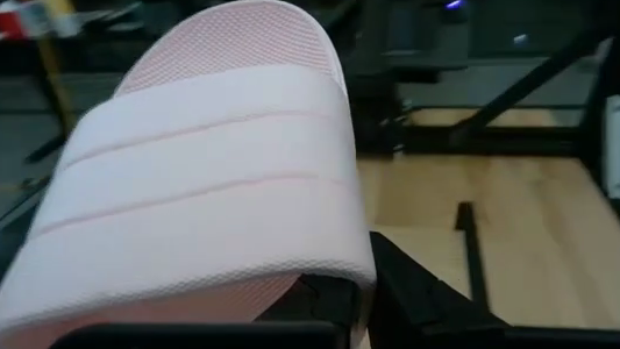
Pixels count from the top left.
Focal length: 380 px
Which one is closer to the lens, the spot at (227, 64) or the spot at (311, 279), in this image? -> spot at (311, 279)
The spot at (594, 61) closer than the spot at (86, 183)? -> no
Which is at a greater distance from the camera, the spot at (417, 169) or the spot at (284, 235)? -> spot at (417, 169)
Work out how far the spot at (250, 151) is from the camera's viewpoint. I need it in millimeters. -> 100
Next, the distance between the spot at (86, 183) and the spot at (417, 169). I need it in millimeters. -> 606
